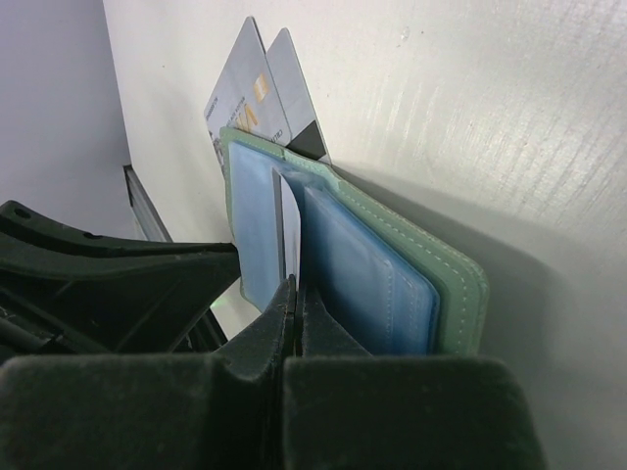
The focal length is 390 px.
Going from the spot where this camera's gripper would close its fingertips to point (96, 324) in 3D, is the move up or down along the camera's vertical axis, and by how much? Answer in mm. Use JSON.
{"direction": "down", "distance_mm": 23}

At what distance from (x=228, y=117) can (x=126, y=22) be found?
0.22 m

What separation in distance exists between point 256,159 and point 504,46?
0.11 metres

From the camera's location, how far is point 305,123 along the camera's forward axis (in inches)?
5.48

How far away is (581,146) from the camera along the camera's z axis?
0.223 ft

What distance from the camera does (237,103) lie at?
183mm

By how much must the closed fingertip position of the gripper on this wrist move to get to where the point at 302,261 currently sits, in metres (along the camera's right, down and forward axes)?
(0.001, -0.010, 0.000)

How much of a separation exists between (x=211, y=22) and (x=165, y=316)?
0.15 meters

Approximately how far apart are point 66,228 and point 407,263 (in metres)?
0.18

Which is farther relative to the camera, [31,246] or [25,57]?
[25,57]

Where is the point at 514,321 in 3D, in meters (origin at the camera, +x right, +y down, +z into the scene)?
(0.046, 0.020, 0.088)

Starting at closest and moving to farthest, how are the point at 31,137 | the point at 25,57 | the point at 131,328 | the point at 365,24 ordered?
the point at 365,24, the point at 131,328, the point at 25,57, the point at 31,137

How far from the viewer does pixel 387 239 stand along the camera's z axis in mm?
109

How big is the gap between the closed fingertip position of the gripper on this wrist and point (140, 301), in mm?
98

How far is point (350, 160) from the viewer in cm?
12.4

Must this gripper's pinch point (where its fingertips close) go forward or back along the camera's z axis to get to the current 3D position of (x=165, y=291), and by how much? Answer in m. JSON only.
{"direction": "forward", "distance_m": 0.052}

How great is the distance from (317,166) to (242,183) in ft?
0.21

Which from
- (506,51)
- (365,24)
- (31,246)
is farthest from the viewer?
(31,246)

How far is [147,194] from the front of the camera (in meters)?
0.49

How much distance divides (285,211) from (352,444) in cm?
12.8

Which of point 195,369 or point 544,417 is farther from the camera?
point 544,417

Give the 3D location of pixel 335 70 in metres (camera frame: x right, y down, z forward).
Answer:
(0.006, -0.051, 0.118)

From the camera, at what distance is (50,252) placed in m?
0.17

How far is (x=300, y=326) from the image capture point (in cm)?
9.8

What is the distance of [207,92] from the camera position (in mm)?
212

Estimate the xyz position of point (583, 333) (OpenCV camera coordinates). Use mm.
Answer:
(53, 19, 76)
